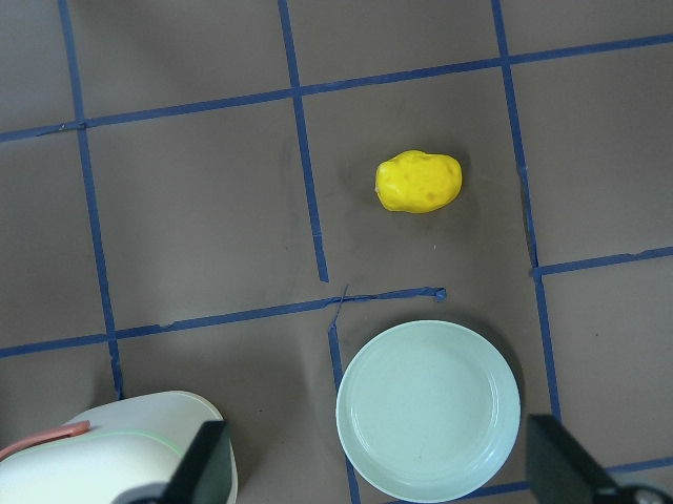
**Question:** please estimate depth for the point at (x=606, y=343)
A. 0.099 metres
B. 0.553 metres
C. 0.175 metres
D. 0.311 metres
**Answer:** B

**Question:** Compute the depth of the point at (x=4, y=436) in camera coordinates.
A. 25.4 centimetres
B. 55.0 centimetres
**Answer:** B

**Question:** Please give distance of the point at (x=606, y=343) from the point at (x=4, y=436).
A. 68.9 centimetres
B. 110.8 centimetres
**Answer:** A

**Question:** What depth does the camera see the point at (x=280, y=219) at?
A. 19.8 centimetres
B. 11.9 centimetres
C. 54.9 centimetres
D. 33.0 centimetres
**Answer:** C

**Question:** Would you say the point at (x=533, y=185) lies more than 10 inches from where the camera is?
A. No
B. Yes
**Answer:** B

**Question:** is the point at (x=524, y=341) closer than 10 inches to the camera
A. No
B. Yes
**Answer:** A

